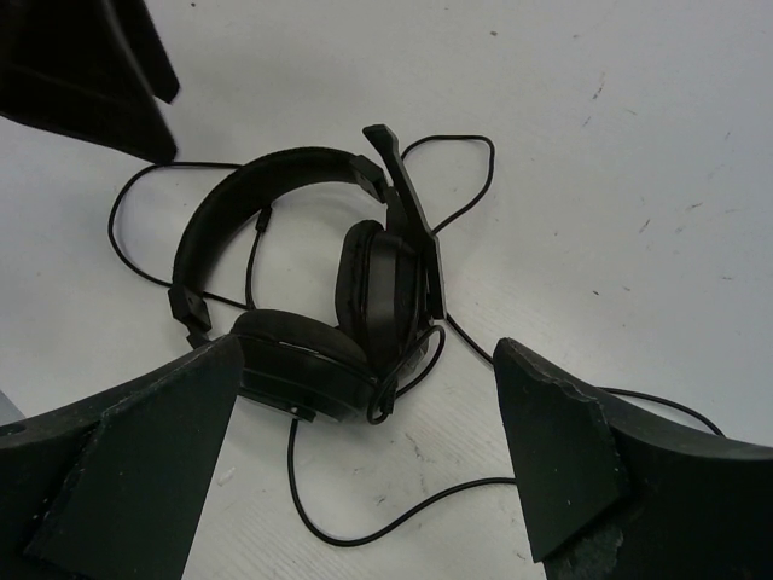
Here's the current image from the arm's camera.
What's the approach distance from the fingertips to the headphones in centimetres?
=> around 3.8 cm
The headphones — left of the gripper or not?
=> yep
